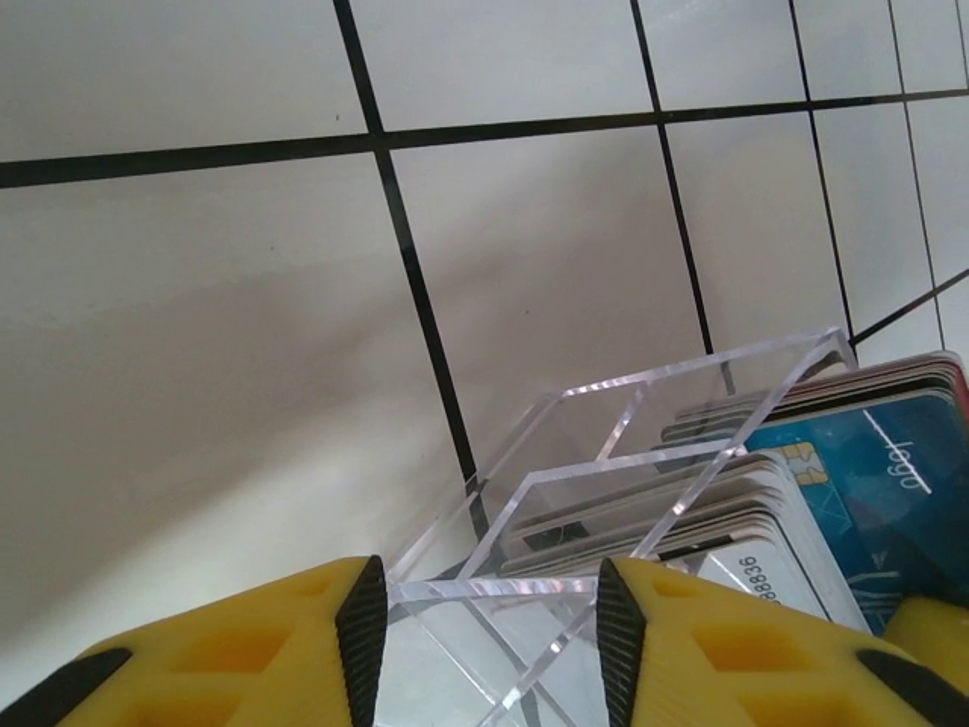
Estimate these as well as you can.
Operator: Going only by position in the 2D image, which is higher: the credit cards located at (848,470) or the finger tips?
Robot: The credit cards located at (848,470).
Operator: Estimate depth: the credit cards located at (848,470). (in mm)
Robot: 113 mm.
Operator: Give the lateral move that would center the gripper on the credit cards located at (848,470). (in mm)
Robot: Right 68 mm.
